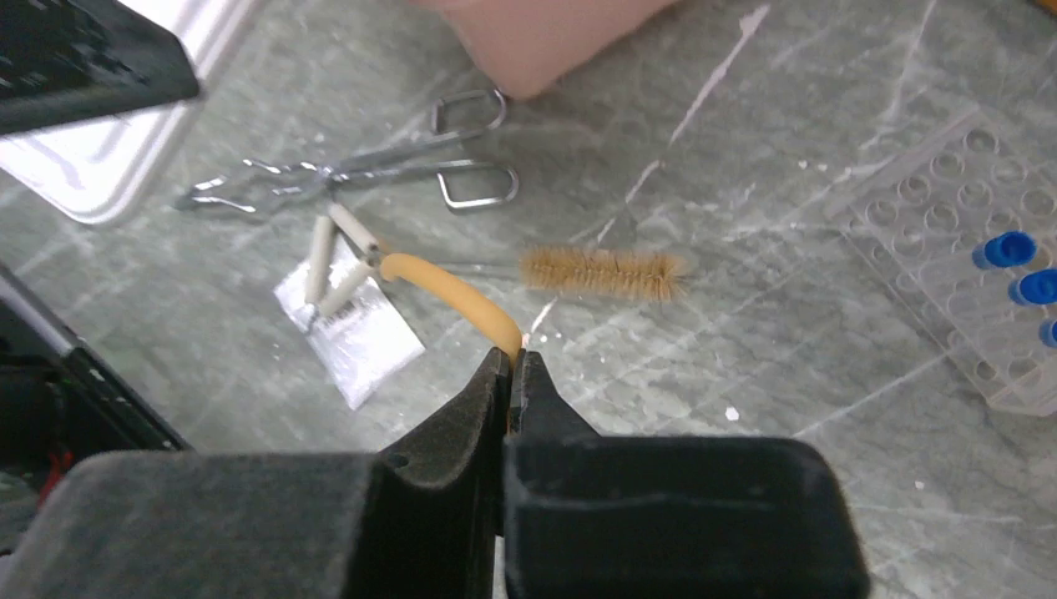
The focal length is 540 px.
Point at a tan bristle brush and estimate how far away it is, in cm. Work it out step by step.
Pixel: (628, 275)
Edge pixels: (448, 263), (682, 279)
Size in the image = √((682 − 448)² + (279 − 263)²) = 235 px
True size ≈ 13.9 cm
Depth = focal length × true size / size in the image = 540 × 13.9 / 235 = 31.9 cm
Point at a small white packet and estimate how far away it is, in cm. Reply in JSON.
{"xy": [364, 342], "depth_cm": 33.4}
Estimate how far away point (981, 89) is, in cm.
29.2
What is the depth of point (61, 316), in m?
0.377
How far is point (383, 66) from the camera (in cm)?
35.5
